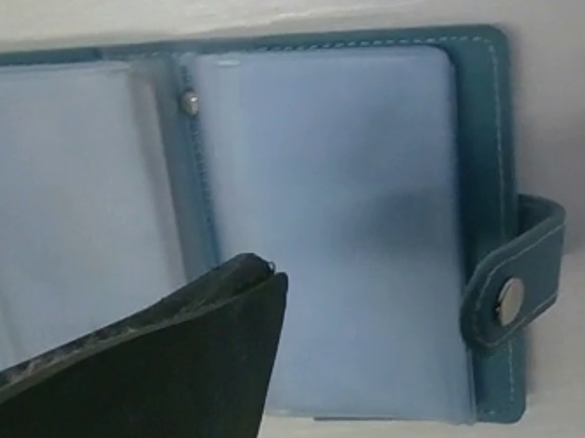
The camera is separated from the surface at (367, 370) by 8 inches.
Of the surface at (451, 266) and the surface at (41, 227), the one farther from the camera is the surface at (41, 227).
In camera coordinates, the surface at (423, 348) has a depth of 8 inches.
